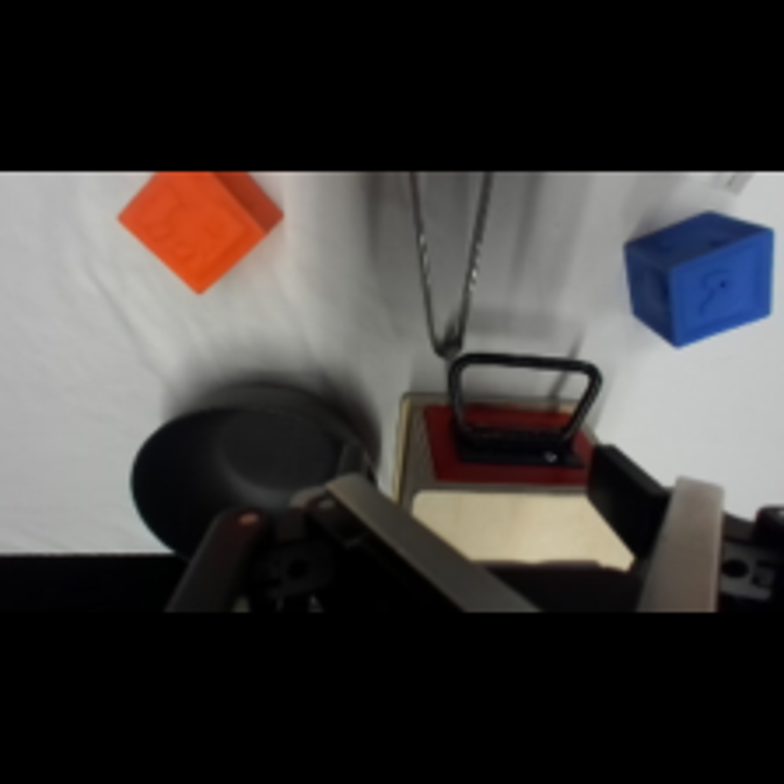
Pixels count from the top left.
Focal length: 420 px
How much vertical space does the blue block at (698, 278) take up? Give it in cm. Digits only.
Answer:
5
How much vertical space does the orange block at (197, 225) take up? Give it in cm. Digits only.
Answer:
5
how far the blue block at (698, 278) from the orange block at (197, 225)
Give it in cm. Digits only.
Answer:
29
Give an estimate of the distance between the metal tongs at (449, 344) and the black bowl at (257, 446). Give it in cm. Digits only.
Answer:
18
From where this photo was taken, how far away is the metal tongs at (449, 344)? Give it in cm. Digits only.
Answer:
31
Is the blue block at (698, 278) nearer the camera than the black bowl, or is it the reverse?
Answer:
blue block
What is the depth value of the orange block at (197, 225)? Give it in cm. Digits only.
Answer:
23
